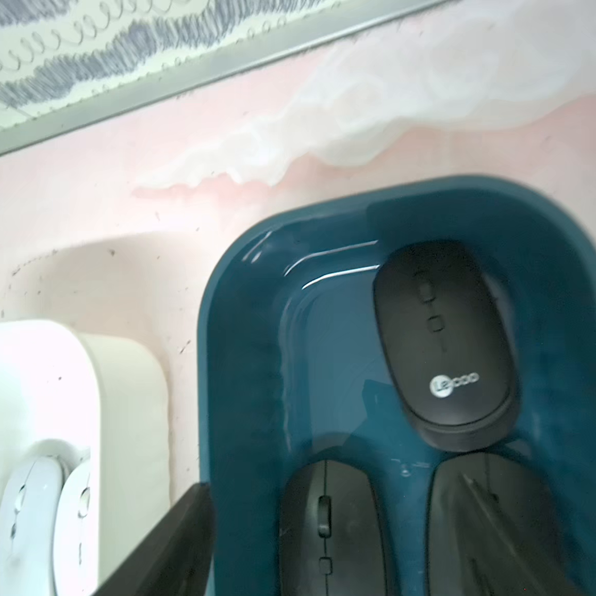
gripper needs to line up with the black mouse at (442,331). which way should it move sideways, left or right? right
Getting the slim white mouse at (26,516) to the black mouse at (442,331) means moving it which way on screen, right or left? right
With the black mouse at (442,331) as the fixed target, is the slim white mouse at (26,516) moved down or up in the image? up
